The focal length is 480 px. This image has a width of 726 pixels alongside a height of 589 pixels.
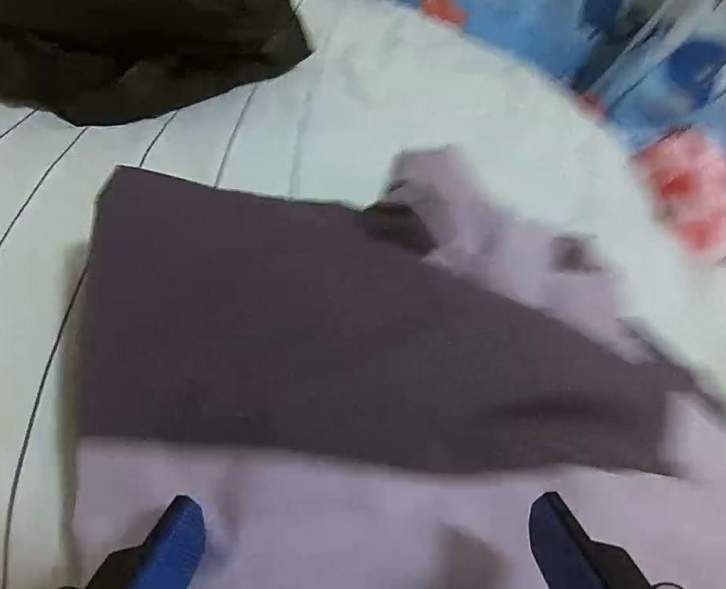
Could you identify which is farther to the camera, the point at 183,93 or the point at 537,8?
the point at 537,8

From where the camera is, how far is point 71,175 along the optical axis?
0.271 metres

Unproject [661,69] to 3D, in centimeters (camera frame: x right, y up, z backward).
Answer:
(64.8, 53.6, -84.9)

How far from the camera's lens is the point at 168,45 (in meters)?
0.335

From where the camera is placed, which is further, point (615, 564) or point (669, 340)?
point (669, 340)

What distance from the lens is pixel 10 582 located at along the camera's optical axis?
118 millimetres

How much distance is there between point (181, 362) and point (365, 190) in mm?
220

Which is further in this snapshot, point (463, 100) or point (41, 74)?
point (463, 100)

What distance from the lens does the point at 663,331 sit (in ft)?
1.606

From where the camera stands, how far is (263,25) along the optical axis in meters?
0.402

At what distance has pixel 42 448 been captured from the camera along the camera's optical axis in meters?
0.160

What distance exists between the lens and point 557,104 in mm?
817

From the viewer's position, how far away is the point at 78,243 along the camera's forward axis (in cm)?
24.2

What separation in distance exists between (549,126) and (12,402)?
2.616 feet

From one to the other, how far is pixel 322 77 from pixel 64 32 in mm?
307

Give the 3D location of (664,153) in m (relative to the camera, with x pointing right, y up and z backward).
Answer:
(0.573, 0.298, -0.782)

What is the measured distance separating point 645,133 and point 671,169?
0.172 metres
